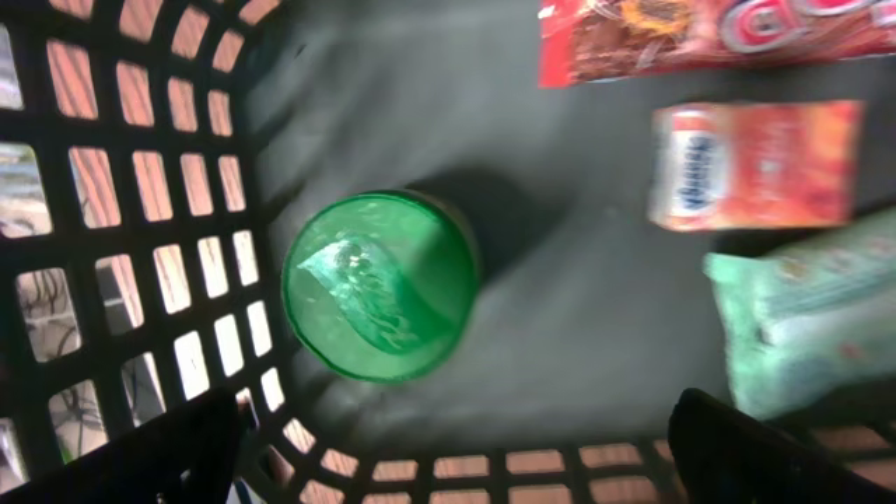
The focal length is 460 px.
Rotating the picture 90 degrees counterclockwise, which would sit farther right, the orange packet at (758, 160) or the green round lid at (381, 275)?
the green round lid
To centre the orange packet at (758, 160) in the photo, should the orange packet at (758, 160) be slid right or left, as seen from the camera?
left
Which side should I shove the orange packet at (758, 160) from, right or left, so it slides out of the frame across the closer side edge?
left
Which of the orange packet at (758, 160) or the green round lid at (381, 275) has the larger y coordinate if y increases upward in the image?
the orange packet
